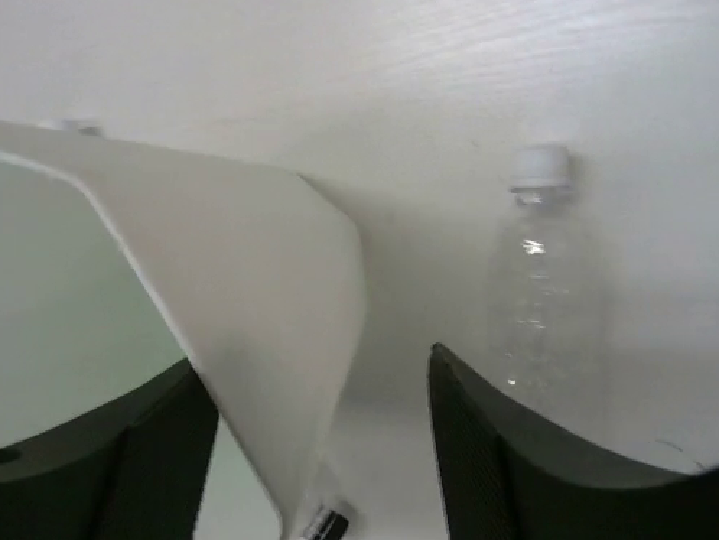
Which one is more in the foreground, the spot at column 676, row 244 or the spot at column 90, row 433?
Pretty sure it's the spot at column 90, row 433.

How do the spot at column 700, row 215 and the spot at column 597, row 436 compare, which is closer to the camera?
The spot at column 700, row 215 is closer to the camera.

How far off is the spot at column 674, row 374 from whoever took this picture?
The camera is 0.337 m from the spot at column 674, row 374.

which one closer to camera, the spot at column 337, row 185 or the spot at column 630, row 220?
The spot at column 630, row 220, it seems.

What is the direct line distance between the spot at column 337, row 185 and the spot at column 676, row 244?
That's roughly 0.216 m.

